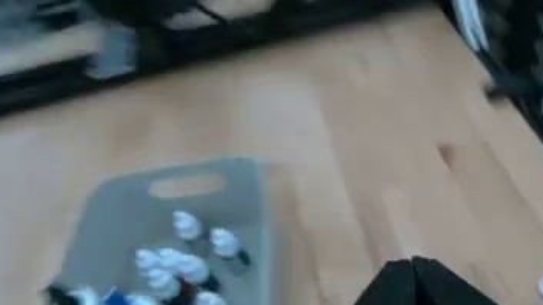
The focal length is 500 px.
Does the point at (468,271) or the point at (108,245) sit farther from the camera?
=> The point at (108,245)
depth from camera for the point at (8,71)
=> 72.3 cm
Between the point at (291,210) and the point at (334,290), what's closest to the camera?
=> The point at (334,290)
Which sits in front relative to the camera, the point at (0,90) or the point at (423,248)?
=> The point at (423,248)
